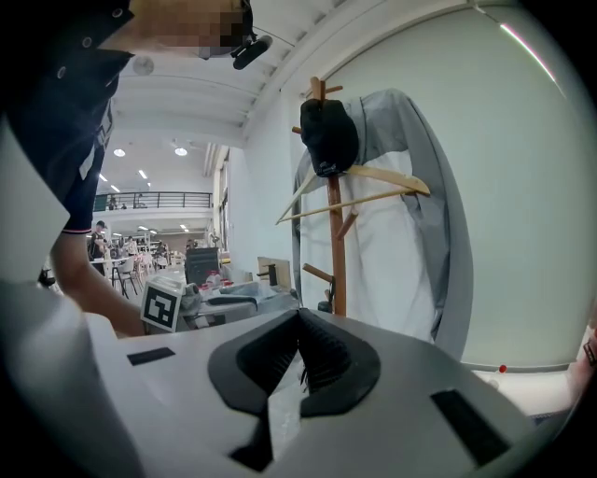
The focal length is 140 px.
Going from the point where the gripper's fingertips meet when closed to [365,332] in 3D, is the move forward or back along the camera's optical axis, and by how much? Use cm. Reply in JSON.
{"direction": "back", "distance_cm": 3.6}

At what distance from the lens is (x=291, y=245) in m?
0.98

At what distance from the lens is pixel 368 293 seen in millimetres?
303

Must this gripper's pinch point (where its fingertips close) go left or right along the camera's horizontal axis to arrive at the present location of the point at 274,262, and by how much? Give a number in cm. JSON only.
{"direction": "left", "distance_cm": 19.8}

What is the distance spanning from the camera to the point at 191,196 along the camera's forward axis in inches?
223.53

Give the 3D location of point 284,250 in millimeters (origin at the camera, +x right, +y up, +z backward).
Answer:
(-121, -91, -1061)

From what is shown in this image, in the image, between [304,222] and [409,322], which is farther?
[304,222]

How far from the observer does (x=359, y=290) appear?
348 millimetres

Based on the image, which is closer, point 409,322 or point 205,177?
point 409,322

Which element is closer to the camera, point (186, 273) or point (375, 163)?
point (375, 163)

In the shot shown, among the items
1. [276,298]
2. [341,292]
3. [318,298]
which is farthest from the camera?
[276,298]

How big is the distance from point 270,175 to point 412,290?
1328 mm

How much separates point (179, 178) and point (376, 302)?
8.25 meters

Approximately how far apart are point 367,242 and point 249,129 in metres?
2.26

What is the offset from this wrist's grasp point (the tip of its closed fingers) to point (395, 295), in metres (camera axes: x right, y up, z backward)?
(0.196, -0.059, -0.129)

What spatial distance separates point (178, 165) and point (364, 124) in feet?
25.91

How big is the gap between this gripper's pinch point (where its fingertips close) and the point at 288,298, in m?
0.83

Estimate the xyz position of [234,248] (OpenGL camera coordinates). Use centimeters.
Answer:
(-118.6, -18.3, -241.5)

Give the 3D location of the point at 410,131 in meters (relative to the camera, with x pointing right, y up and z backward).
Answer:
(0.196, 0.191, -0.173)

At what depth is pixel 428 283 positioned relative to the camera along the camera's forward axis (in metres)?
0.18

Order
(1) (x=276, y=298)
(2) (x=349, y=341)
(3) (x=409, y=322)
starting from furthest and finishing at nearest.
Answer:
(1) (x=276, y=298)
(3) (x=409, y=322)
(2) (x=349, y=341)

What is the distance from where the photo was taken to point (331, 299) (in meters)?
0.34

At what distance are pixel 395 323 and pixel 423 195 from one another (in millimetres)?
246

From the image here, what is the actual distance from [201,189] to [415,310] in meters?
8.03

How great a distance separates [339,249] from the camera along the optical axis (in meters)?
0.33

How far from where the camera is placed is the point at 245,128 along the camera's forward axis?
1.65 metres

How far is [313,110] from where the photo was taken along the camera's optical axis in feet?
0.77
